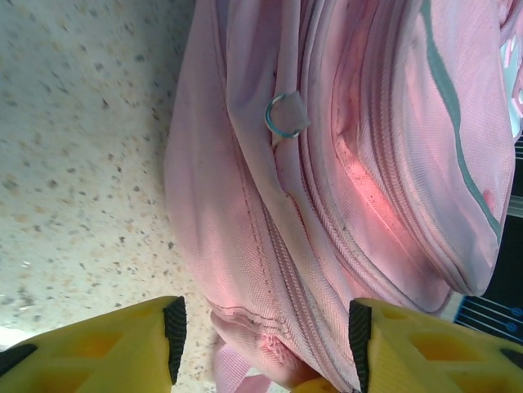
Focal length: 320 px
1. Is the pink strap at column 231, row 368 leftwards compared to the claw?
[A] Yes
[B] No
[A] Yes
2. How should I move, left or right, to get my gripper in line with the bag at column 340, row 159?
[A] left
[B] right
[B] right
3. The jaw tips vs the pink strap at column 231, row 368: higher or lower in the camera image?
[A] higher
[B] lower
[A] higher
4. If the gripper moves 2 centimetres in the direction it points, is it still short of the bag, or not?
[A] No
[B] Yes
[B] Yes
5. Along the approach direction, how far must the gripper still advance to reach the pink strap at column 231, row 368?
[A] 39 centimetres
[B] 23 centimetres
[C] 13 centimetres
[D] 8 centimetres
[D] 8 centimetres
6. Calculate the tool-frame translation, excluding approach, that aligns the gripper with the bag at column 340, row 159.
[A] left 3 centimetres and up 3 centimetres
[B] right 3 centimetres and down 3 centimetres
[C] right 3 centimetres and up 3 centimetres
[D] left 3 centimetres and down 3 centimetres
[C] right 3 centimetres and up 3 centimetres
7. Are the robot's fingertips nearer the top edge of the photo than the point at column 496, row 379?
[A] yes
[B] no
[A] yes
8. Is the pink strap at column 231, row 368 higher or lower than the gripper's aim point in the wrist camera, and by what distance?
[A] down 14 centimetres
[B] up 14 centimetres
[A] down 14 centimetres
